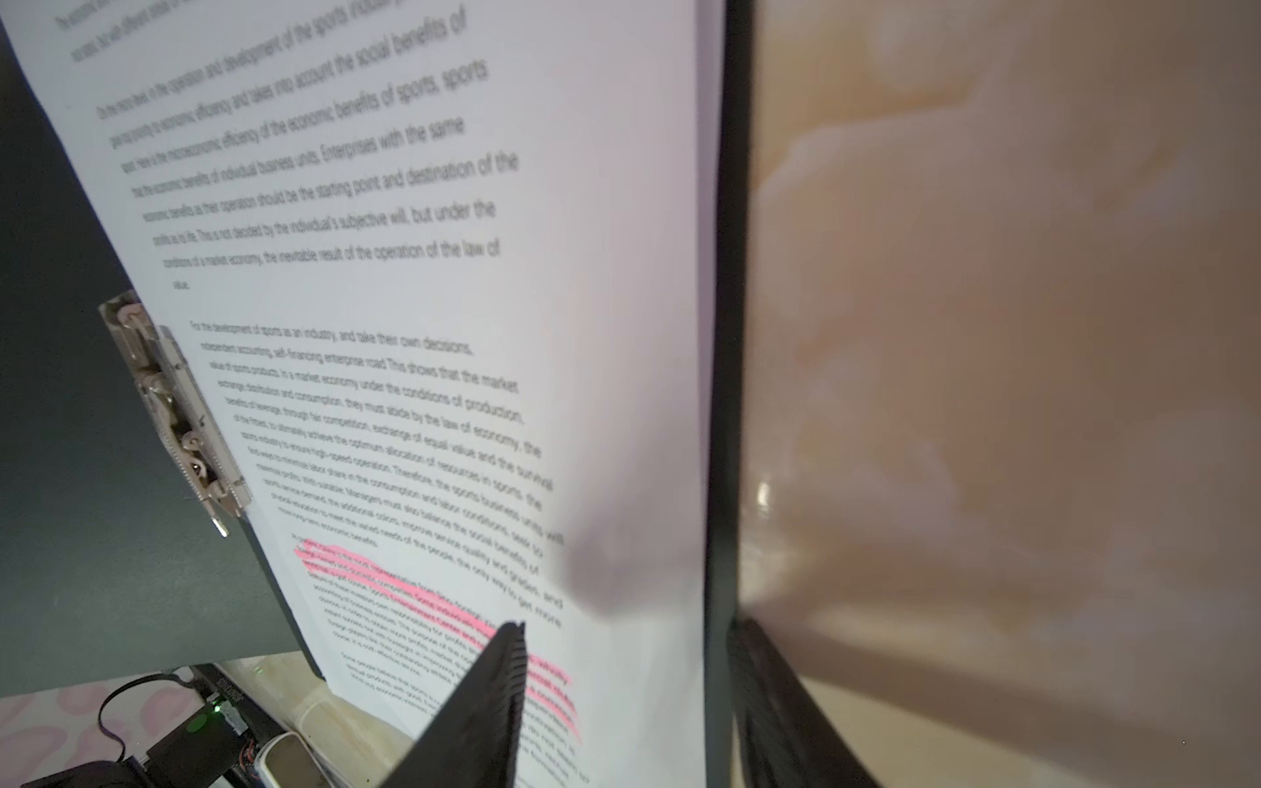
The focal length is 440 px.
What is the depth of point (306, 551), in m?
0.176
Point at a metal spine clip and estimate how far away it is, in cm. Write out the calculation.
Pixel: (190, 436)
Endpoints: (154, 424), (203, 400)
Apparent span = √((203 - 154)² + (424 - 400)²) = 55 px
Actual span ≈ 2.1 cm
Distance = focal length × actual span / apparent span = 440 × 2.1 / 55 = 16.8 cm
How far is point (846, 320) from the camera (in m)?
0.062
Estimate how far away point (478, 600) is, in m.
0.132
